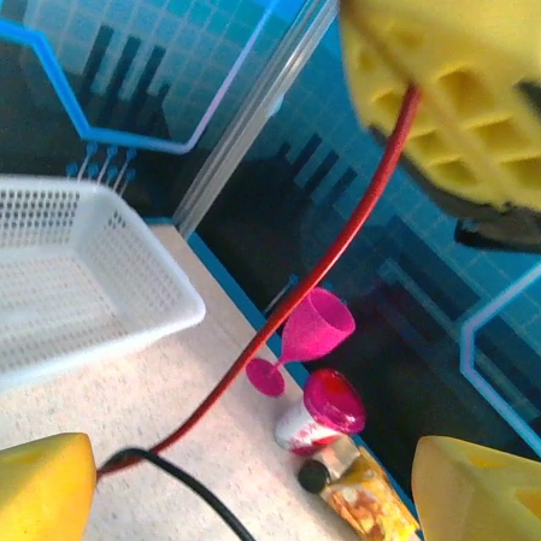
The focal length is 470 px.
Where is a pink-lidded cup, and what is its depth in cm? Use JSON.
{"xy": [330, 410], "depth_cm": 59.6}
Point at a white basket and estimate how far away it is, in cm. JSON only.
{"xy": [3, 282], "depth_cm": 57.5}
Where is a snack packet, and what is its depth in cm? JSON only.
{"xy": [362, 497], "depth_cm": 60.5}
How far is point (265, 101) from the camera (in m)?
0.793
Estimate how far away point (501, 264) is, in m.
0.629
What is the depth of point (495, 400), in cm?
65.2
